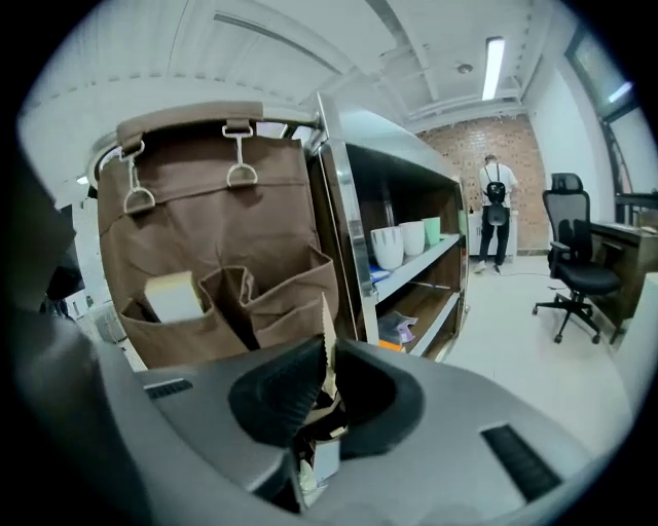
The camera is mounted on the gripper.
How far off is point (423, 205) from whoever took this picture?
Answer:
69.3 cm
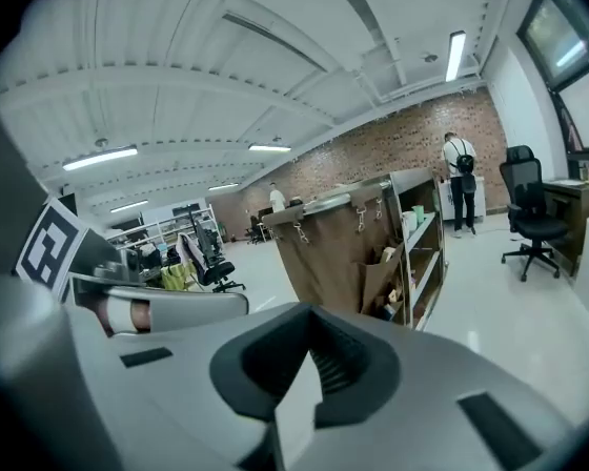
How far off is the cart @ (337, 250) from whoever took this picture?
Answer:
36.8 cm
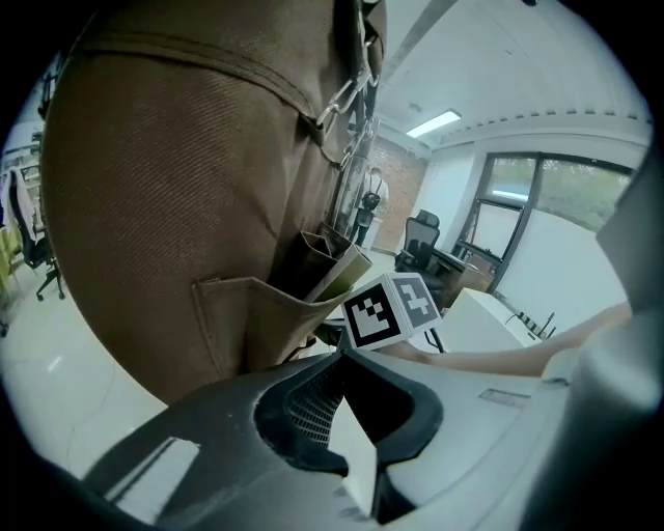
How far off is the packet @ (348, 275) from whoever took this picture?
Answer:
11.3 cm
